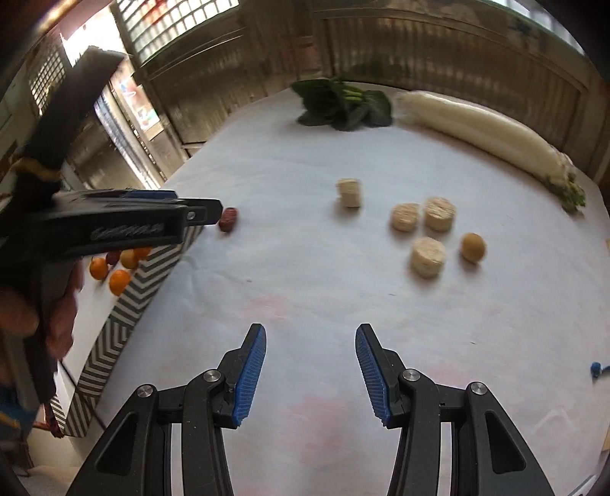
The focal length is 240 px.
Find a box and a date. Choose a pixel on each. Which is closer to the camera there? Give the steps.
Box: pixel (153, 275), depth ≈ 20.3 cm
Date: pixel (229, 218), depth ≈ 23.0 cm
Depths: 20.3 < 23.0
Closer: box
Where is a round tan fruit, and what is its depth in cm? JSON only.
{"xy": [473, 247], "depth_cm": 15.9}
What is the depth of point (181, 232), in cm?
10.2
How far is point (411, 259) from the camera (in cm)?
18.0
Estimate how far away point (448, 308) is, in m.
0.156
